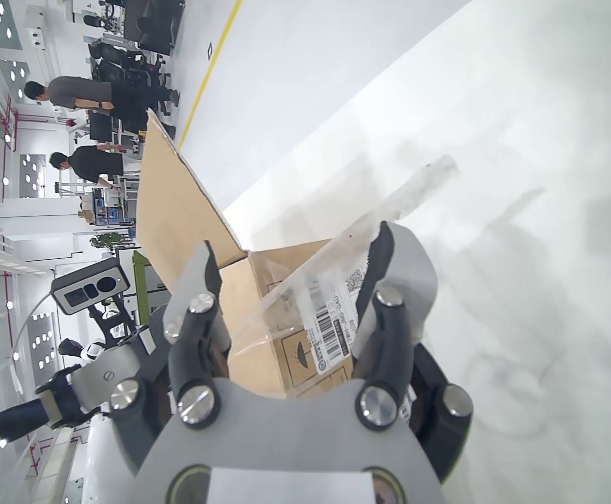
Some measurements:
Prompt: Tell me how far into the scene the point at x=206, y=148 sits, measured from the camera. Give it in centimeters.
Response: That's 238.7 cm.

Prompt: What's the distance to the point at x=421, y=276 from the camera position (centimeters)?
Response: The depth is 8.4 cm.

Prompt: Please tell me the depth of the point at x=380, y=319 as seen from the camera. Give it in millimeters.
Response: Somewhere near 77 mm.

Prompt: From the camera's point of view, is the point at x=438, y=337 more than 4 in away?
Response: yes

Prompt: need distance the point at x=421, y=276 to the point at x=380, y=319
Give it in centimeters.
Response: About 2.2 cm apart.

